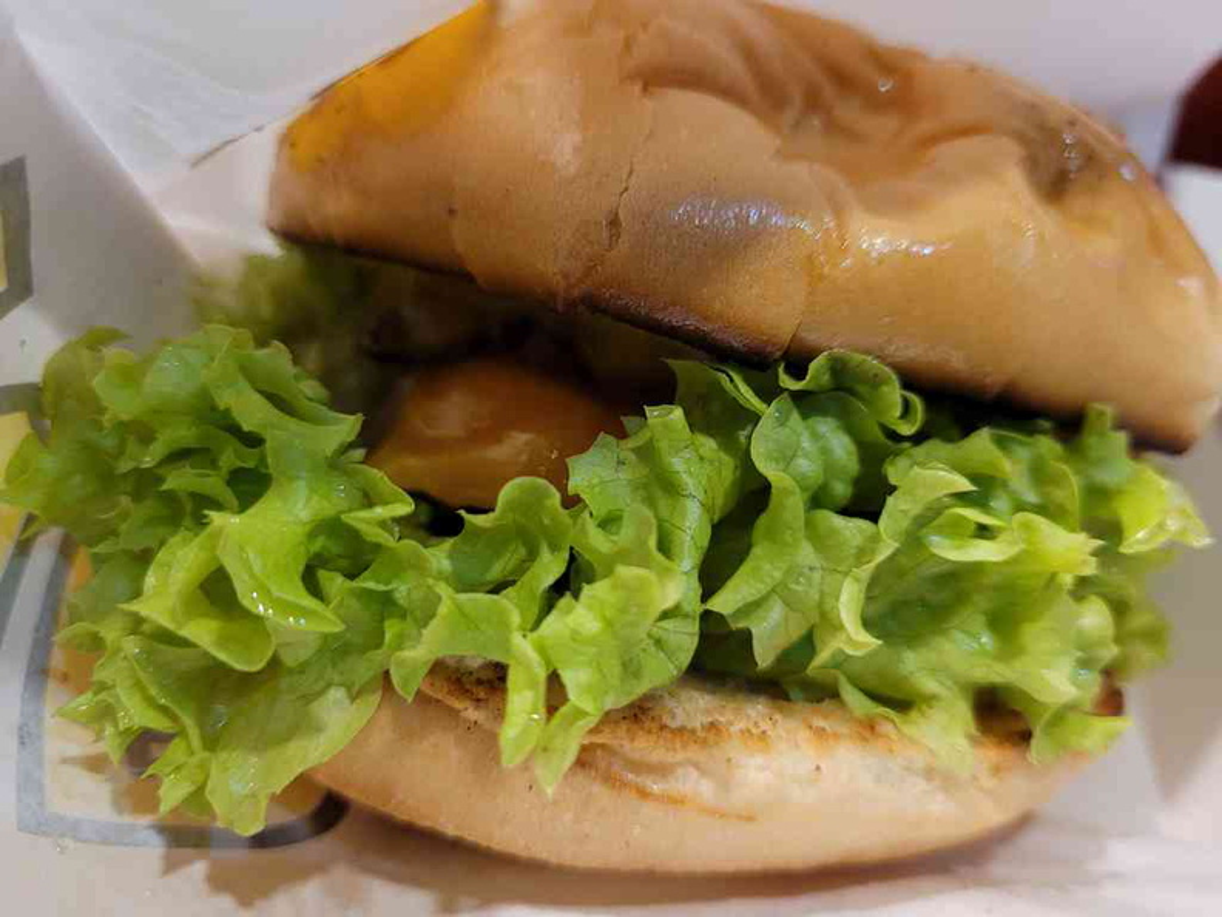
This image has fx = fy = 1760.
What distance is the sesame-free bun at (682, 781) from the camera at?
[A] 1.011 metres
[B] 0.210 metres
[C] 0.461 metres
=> B
